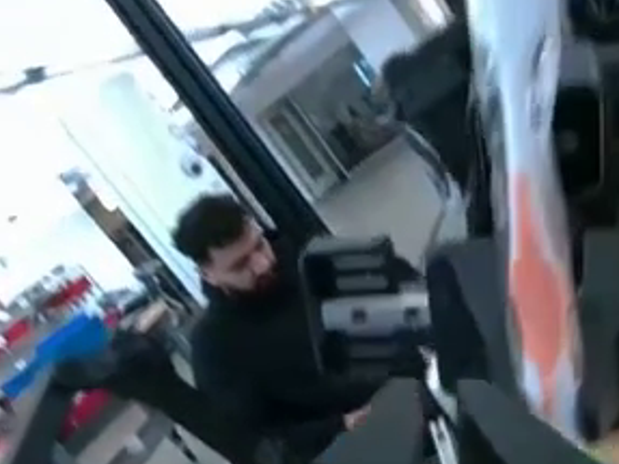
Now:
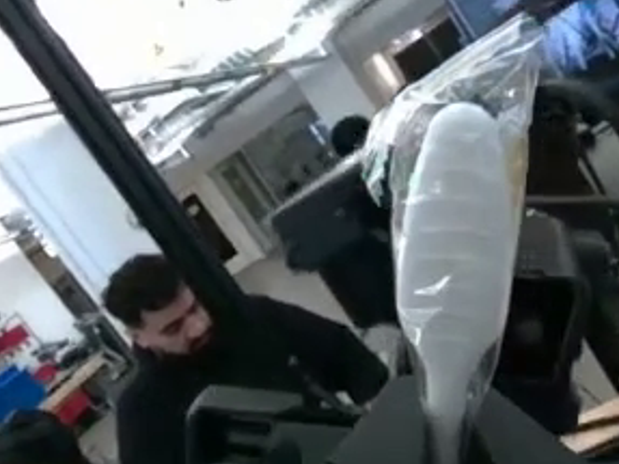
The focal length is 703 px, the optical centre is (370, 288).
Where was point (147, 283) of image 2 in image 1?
[213, 223]
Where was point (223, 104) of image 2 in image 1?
[267, 49]
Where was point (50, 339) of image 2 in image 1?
[112, 289]
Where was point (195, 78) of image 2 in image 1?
[239, 23]
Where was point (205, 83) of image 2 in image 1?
[250, 27]
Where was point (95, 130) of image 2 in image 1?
[175, 65]
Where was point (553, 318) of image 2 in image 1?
moved
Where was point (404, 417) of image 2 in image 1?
on the gripper
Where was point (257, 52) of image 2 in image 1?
out of view
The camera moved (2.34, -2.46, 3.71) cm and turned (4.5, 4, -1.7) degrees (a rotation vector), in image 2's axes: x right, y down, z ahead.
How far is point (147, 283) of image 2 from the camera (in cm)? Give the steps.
Same point in image 1: (213, 223)
Lens distortion: small
Without the rotation = (213, 223) rotated by (-4.5, -4, 1.7) degrees = (163, 272)
Parallax in x = 163 - 147 = 16 px
Pixels from centre = 163 - 370 = -207 px
Depth = (focal length * move right - pixels from centre * move ahead) / parallax = (703 * 2.34 - (-207) * 3.71) / 16 = (1645.02 - (-767.97)) / 16 = 2412.99 / 16 = 150.8 cm
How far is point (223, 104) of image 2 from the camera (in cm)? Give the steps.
Same point in image 1: (267, 49)
Lens distortion: small
Without the rotation = (267, 49) rotated by (-4.5, -4, 1.7) degrees = (226, 103)
Parallax in x = 226 - 223 = 3 px, too small to triangulate
Depth ≈ 500.9 cm
